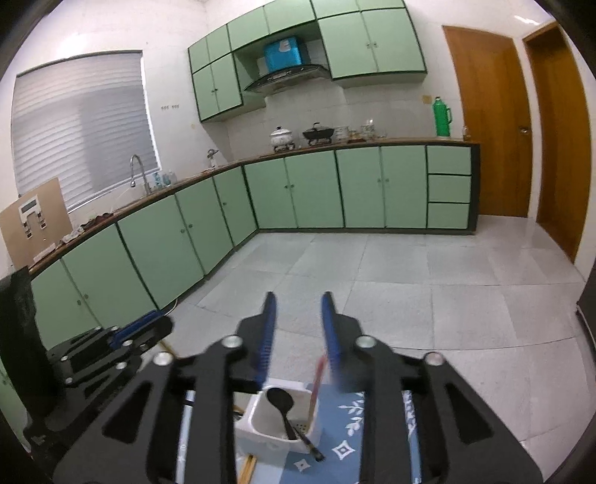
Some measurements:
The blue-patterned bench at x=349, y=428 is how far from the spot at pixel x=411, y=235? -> 1.78 meters.
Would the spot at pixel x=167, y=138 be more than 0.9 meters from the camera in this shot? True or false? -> True.
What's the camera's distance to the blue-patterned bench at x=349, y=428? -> 0.26 meters.
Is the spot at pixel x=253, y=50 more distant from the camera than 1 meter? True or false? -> True.
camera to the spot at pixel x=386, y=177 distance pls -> 1.66 meters.
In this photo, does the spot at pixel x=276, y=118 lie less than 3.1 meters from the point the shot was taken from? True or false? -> True.
